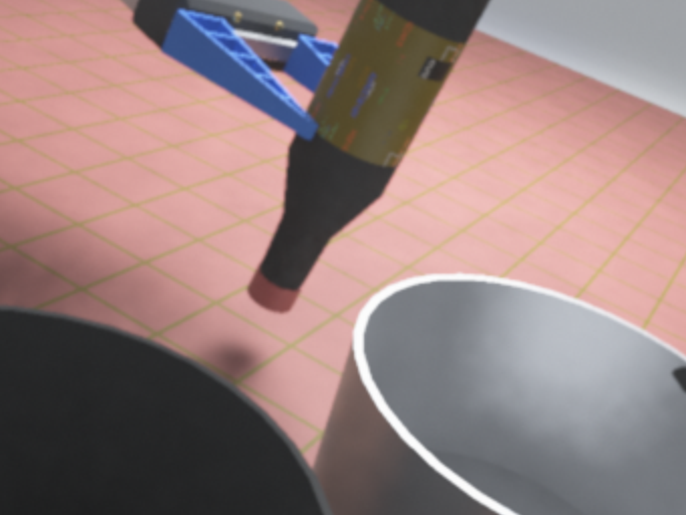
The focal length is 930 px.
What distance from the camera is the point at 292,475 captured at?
31.4 cm

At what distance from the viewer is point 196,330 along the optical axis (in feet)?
1.884

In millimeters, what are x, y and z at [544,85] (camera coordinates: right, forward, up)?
(317, 1465, 271)

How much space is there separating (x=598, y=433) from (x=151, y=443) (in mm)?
256

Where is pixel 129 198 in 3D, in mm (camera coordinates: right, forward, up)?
(-159, 706, 44)

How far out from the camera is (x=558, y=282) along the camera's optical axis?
79.9cm

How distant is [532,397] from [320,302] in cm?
18.7

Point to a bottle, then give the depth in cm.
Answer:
[375,95], 47.8 cm

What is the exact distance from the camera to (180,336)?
564 mm

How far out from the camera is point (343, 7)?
1.535 m

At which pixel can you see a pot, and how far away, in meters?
(574,463), 0.515 meters

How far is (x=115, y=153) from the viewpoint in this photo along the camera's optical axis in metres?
0.769

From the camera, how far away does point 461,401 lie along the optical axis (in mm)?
515

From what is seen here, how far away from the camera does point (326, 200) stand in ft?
1.668
